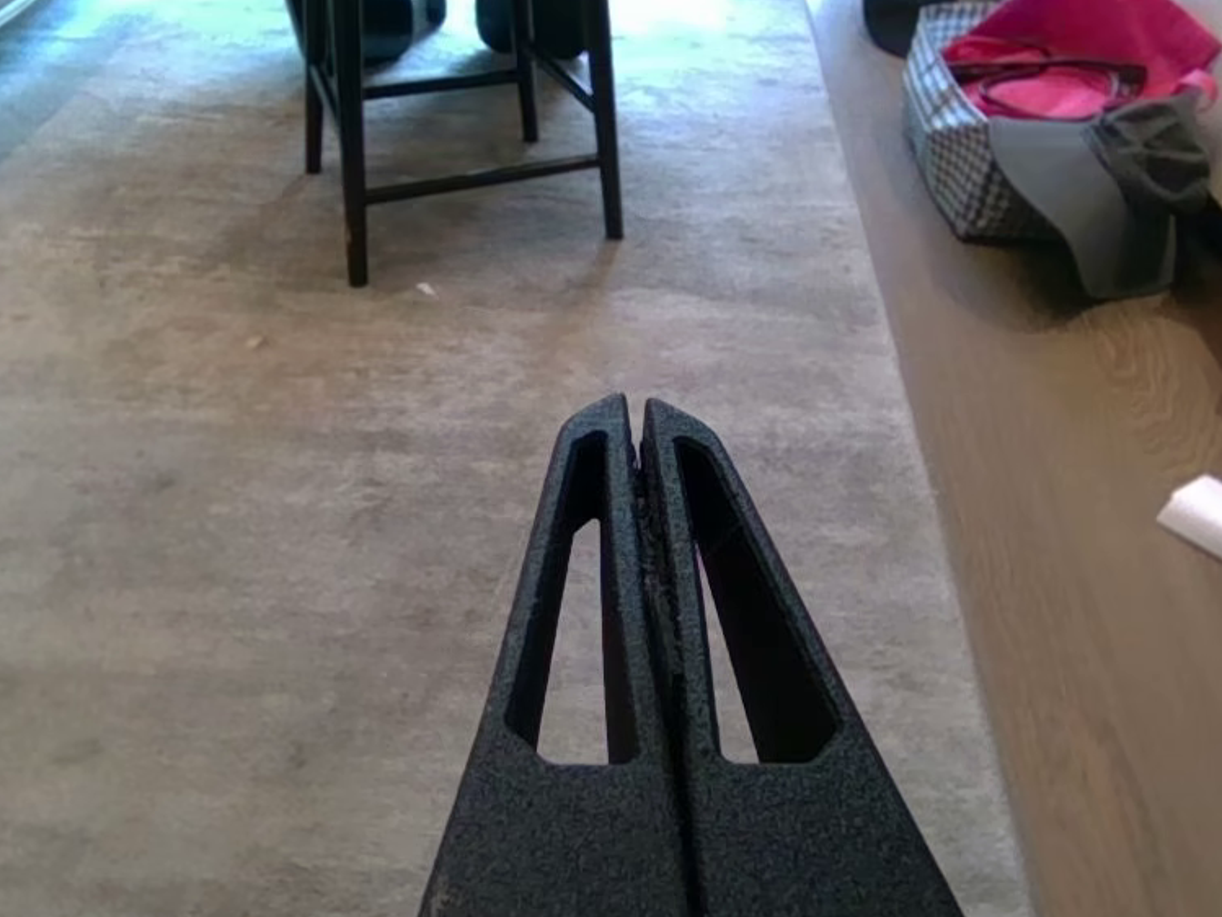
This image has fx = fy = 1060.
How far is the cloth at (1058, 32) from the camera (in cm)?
166.8
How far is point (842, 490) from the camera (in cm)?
118.5
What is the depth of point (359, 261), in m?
1.478
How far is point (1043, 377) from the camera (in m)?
1.347
